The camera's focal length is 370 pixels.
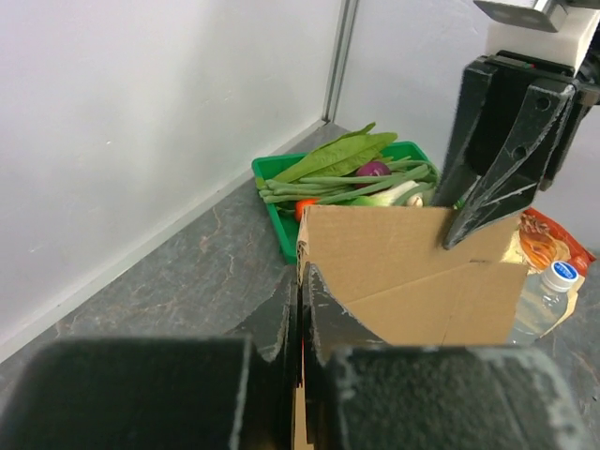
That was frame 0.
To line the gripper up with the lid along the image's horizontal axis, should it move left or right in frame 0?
Right
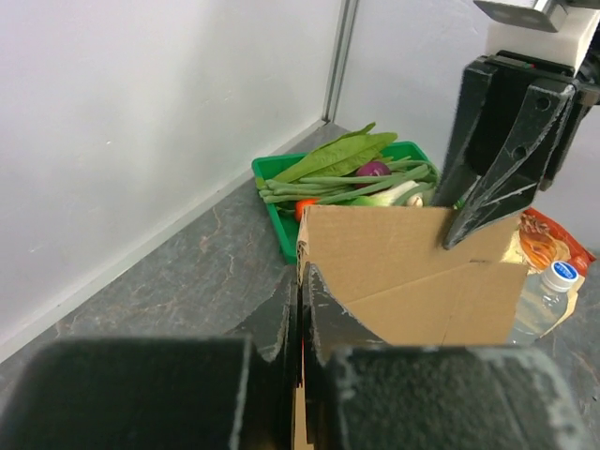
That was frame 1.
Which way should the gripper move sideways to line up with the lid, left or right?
Right
